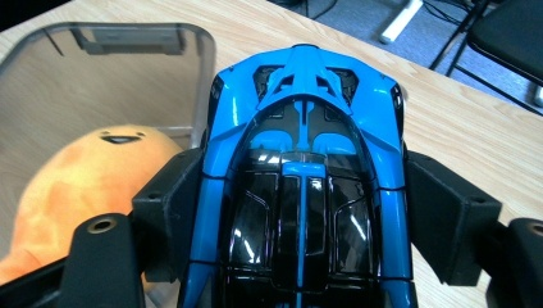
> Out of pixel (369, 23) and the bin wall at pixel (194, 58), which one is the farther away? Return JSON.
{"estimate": "pixel (369, 23)"}
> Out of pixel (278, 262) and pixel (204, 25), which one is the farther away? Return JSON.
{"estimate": "pixel (204, 25)"}
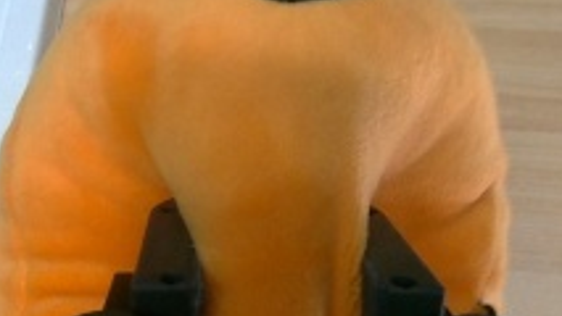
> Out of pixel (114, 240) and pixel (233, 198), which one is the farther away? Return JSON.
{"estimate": "pixel (114, 240)"}
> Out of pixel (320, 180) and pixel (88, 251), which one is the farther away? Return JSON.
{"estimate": "pixel (88, 251)"}
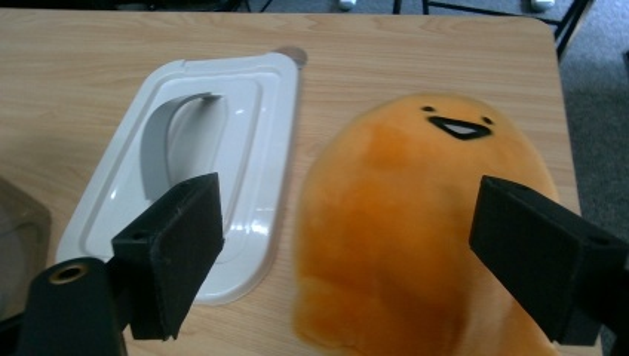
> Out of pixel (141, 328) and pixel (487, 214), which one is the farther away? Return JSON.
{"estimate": "pixel (487, 214)"}
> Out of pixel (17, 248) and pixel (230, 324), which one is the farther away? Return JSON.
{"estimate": "pixel (17, 248)"}
